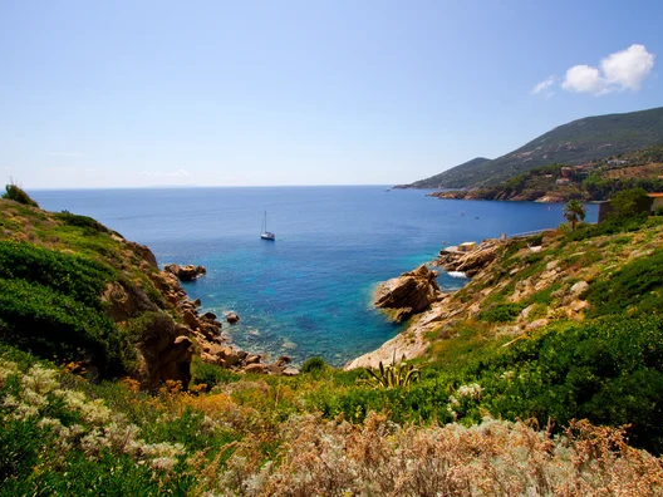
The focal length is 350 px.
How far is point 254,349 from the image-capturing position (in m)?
30.2

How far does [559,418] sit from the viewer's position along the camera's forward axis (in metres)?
5.70

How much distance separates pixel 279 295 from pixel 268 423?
36967 millimetres

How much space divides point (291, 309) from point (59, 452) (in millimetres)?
34897

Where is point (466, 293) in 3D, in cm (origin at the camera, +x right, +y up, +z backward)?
(1156, -386, -3014)

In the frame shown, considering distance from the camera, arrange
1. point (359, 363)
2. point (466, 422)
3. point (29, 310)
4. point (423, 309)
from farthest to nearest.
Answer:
point (423, 309), point (359, 363), point (29, 310), point (466, 422)

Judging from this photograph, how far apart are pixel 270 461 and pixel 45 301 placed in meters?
11.0

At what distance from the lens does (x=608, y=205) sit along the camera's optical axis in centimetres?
4195

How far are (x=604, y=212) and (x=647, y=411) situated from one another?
4808 cm

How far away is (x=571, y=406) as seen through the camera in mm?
5872

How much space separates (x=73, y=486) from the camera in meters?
3.71

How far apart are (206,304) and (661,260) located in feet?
128

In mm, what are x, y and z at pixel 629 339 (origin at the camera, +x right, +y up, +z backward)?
(5782, -1774, -6819)

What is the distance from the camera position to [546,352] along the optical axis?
8263 mm

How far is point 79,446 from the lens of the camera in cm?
487

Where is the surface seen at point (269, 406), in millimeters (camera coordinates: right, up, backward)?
(-1607, -4082, -9081)

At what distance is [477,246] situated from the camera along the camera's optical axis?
6232 cm

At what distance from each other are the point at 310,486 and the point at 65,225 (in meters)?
28.4

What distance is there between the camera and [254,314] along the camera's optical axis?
3787cm

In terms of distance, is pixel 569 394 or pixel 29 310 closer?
pixel 569 394

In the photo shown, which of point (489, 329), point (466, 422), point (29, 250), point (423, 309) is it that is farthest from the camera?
point (423, 309)

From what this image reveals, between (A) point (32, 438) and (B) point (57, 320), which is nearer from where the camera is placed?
(A) point (32, 438)
